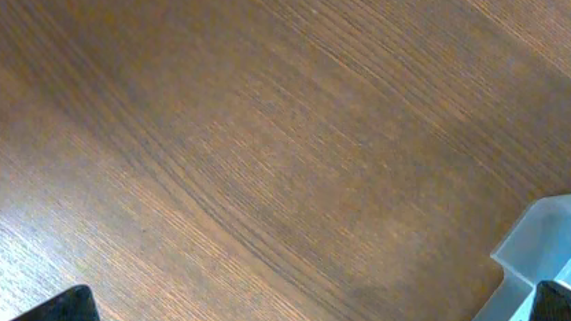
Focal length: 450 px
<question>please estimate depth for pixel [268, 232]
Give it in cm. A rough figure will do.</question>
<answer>The estimated depth of pixel [268, 232] from the camera is 36 centimeters.</answer>
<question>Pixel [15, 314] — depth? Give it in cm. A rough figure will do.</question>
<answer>The estimated depth of pixel [15, 314] from the camera is 37 centimeters.</answer>
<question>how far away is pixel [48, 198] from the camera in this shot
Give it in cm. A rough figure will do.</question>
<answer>Pixel [48, 198] has a depth from the camera of 37 centimeters.</answer>
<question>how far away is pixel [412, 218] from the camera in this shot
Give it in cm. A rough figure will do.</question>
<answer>Pixel [412, 218] sits 35 centimeters from the camera.</answer>
